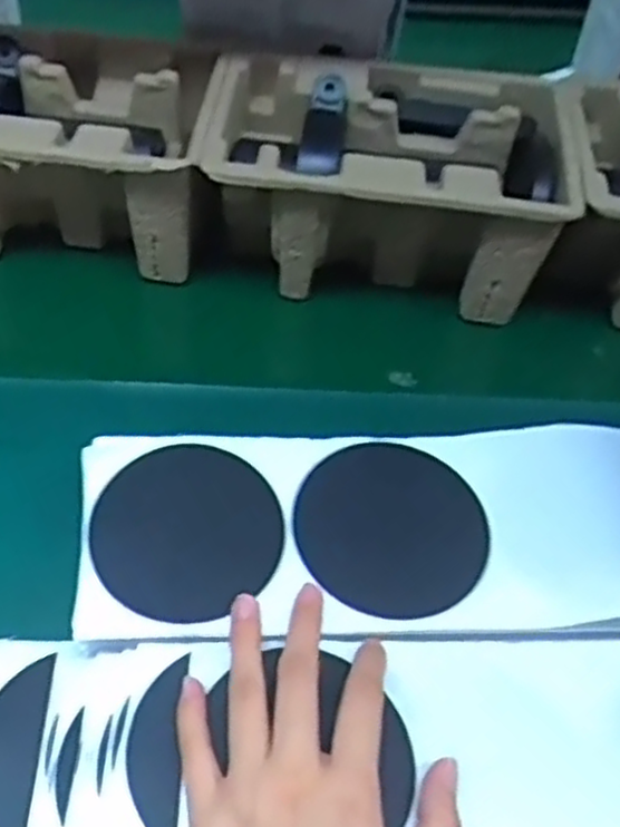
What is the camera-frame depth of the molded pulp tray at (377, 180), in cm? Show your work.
Edges: (199, 167), (583, 204)
Actual size across the line of sight ≈ 26.3 cm
Size in pixels = √((583 - 199)² + (204 - 167)²) = 386 px
Focal length ≈ 820 px
Distance = focal length · actual size / size in pixels = 820 · 26.3 / 386 = 55.9 cm
